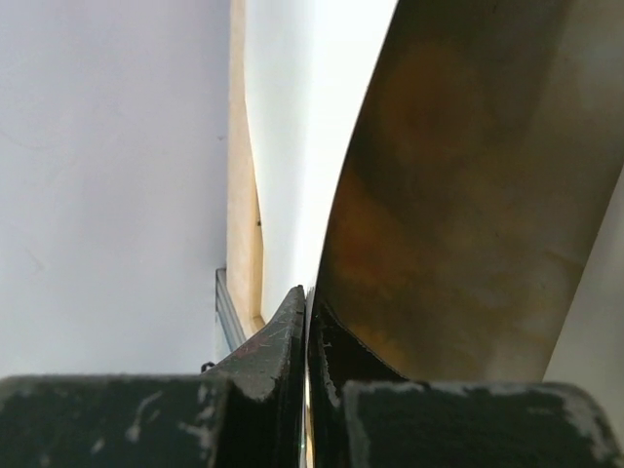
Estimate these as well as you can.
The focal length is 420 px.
Operator: Can you tell me whether point column 387, row 377 or point column 477, row 349 is closer to the camera?
Robot: Point column 387, row 377 is in front.
Operator: Nearer to camera: point column 601, row 210, or point column 180, row 223?
Robot: Point column 601, row 210 is nearer.
Operator: Tell me if point column 131, row 241 is nearer to the camera than 1000 mm. Answer yes or no.
Robot: Yes
Operator: Point column 588, row 370 is how far from the camera (millimeters)?
Robot: Estimated at 112 mm.
